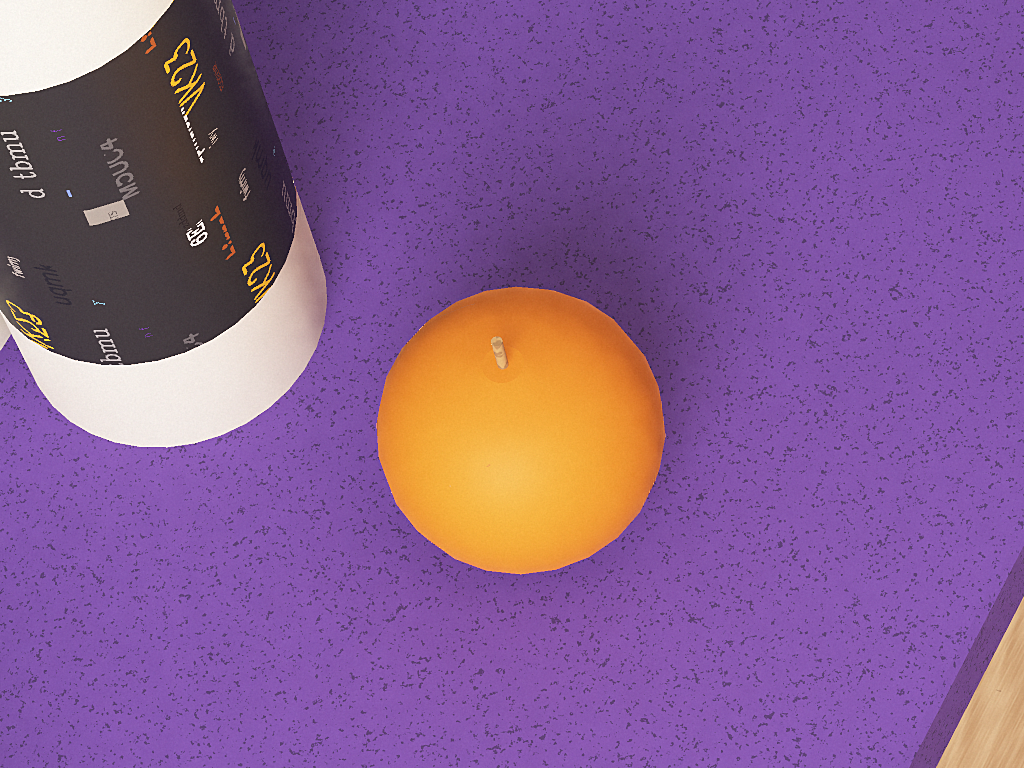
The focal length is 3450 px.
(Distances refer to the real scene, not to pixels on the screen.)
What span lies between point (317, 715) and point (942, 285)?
0.181 meters

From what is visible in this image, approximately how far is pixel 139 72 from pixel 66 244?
5.6 centimetres

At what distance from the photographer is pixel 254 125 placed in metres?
0.765

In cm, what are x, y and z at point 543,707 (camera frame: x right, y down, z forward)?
(0.7, 7.3, 78.2)

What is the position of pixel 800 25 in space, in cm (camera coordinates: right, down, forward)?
(7.2, -9.0, 86.5)

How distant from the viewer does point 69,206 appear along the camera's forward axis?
736 millimetres

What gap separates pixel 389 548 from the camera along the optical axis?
808 millimetres

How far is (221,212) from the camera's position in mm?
764

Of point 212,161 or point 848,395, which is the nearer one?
point 212,161

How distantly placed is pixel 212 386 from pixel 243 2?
0.128m

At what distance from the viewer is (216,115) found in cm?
74.3

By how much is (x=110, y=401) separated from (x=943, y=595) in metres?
0.199

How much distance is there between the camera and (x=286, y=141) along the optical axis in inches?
34.19

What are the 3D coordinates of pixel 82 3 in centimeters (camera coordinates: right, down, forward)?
(-8.5, -7.5, 68.3)

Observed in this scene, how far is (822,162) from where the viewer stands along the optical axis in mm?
844

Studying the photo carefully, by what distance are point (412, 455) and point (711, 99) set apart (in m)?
0.147

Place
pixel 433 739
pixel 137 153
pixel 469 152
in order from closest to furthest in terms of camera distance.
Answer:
1. pixel 137 153
2. pixel 433 739
3. pixel 469 152

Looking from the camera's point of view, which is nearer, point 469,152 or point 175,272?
point 175,272

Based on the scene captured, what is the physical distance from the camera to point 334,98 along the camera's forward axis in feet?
2.865

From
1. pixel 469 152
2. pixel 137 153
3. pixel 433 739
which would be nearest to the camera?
pixel 137 153

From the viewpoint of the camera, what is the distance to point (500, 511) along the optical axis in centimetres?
75.7
